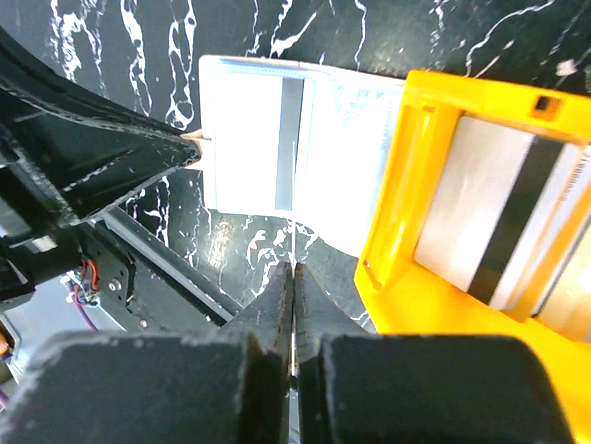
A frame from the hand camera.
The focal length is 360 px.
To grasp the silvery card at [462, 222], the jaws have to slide right.
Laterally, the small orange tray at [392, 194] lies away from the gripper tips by five centimetres right.
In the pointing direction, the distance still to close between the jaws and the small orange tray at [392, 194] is five centimetres.
